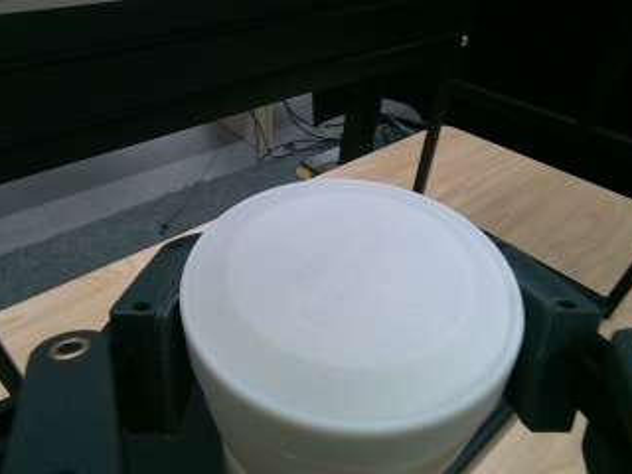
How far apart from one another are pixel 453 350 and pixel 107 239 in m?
1.502

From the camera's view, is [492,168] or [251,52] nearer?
[251,52]

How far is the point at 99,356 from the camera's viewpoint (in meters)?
0.060

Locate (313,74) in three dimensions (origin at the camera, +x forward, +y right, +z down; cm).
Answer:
(26.9, -0.2, -10.2)

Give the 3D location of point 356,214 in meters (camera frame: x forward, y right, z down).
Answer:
(0.080, 0.007, -0.004)

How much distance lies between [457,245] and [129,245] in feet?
4.717

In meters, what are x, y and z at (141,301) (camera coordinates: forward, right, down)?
(0.070, -0.029, 0.011)

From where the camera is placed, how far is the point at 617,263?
42.1cm

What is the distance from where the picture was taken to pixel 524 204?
0.499 meters

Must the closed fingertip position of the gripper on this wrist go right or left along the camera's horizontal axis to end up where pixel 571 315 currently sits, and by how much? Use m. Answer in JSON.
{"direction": "right", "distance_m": 0.038}

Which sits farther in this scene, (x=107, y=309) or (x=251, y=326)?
(x=107, y=309)

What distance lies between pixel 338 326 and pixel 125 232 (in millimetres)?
1506

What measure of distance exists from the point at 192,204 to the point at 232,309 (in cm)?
158.0

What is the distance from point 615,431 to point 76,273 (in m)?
1.421

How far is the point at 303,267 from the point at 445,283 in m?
0.023

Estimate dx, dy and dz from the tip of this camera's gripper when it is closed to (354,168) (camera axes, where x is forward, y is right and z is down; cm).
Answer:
(42.9, 4.5, -9.3)

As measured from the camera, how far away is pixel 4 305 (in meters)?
1.133

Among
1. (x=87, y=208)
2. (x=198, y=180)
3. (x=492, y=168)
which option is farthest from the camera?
(x=198, y=180)

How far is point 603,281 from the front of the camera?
399mm

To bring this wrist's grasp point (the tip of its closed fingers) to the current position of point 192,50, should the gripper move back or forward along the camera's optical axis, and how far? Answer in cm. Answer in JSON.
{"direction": "forward", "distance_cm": 8.8}

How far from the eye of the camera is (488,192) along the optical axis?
1.697 feet

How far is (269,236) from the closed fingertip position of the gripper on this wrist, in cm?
4.1

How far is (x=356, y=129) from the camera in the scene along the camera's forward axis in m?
1.557

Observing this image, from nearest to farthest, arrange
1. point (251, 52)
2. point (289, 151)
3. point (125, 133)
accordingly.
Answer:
point (125, 133), point (251, 52), point (289, 151)

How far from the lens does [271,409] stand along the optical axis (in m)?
0.053

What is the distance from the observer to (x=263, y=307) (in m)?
0.064

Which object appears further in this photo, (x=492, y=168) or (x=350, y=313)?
(x=492, y=168)
